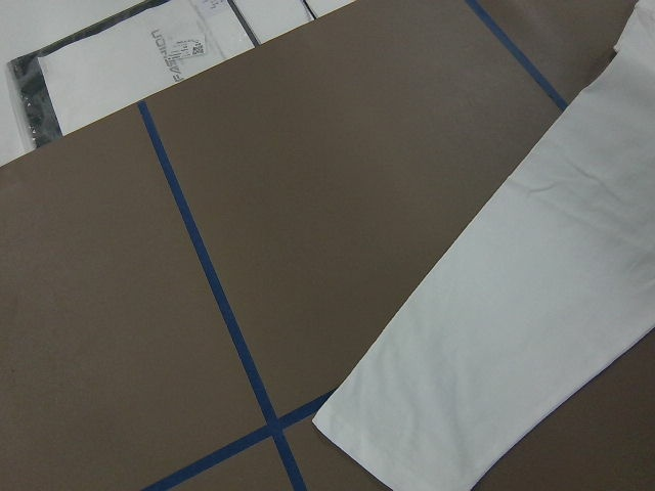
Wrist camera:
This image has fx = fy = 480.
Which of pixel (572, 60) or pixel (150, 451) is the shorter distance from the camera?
pixel (150, 451)
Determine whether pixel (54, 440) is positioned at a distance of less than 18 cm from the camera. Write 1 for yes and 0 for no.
0
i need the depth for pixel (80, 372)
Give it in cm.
44.7
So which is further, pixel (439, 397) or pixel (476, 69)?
pixel (476, 69)
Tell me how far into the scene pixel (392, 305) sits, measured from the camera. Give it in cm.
43.9
